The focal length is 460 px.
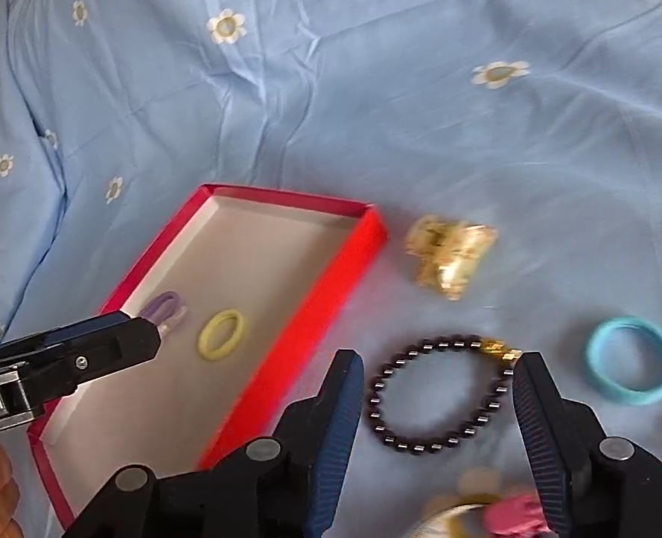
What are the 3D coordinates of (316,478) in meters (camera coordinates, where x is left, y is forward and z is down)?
(0.004, 0.077, 0.037)

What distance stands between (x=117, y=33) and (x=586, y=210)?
65.1cm

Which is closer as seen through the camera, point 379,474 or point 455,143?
point 379,474

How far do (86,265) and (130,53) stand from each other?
296 millimetres

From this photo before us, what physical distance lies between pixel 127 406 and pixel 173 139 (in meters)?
0.379

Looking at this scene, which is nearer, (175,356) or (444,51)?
(175,356)

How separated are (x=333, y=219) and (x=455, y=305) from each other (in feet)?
0.388

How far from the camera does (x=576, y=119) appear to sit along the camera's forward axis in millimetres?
236

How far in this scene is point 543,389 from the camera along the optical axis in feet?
0.299

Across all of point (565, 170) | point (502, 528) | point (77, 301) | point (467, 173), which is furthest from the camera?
point (77, 301)

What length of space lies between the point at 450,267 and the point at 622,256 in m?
0.082

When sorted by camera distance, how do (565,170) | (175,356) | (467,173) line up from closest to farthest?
(565,170) → (467,173) → (175,356)

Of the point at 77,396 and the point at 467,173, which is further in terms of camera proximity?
the point at 77,396

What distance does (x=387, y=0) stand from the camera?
39.8cm

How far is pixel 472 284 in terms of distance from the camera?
22.1 centimetres

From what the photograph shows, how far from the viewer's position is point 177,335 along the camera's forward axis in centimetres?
33.1

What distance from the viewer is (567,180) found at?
21.0cm

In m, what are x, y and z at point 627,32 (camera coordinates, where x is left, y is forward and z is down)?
(-0.211, 0.253, -0.177)

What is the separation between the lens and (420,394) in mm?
202

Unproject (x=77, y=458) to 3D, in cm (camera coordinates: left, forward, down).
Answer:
(21.3, 30.9, 15.1)

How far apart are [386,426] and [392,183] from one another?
156mm

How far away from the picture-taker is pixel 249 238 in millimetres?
362

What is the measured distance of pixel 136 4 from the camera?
510mm
